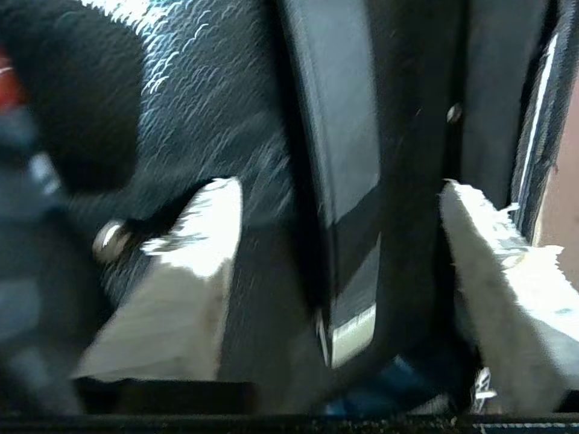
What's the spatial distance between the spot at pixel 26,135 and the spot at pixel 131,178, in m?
about 0.026 metres
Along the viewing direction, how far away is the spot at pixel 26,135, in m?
about 0.096 metres
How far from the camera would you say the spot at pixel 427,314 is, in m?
about 0.218 metres
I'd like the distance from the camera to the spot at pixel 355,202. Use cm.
about 13.3 centimetres
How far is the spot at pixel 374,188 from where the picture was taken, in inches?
about 5.4 inches
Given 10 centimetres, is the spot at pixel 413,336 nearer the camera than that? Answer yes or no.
no
